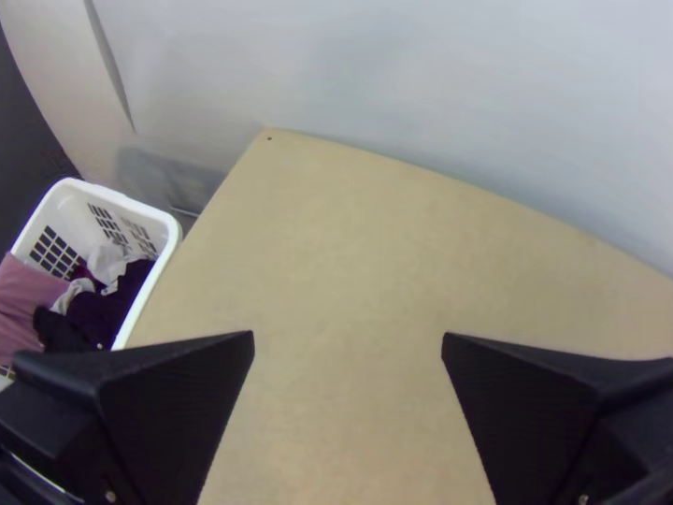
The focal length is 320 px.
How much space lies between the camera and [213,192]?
2.475 ft

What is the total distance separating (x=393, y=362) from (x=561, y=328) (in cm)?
24.7

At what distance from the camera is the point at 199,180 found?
2.400ft

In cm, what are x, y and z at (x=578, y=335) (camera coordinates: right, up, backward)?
(34.0, -11.5, -35.0)

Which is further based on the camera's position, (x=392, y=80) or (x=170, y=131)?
(x=170, y=131)

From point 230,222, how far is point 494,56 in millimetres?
411

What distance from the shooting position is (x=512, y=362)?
0.217 feet

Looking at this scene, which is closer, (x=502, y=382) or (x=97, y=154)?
(x=502, y=382)

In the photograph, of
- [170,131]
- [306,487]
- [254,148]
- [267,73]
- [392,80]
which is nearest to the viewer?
[306,487]

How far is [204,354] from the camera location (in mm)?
74

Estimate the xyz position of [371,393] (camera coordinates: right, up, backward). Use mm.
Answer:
(37, -150, -320)

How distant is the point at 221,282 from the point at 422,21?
0.407 m

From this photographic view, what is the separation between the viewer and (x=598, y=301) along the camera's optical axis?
1.233 feet

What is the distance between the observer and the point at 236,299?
0.369 metres

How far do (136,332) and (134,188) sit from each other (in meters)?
0.753

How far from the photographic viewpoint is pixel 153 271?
0.387 m

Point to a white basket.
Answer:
(165,245)

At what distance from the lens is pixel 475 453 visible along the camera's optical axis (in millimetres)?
283
